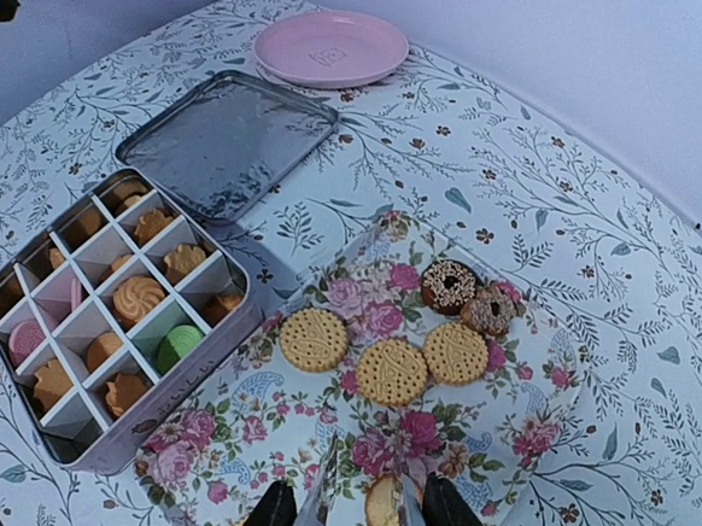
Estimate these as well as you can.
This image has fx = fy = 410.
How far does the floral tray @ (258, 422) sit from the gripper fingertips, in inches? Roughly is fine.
Around 7 in
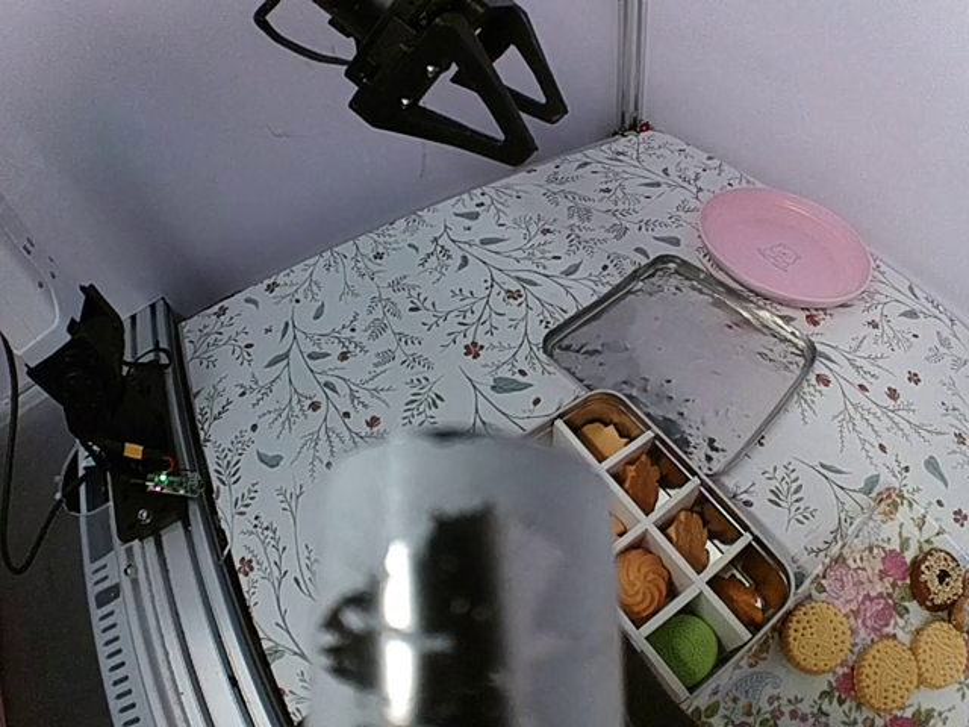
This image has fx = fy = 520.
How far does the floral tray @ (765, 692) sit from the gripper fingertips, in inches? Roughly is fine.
Around 10 in
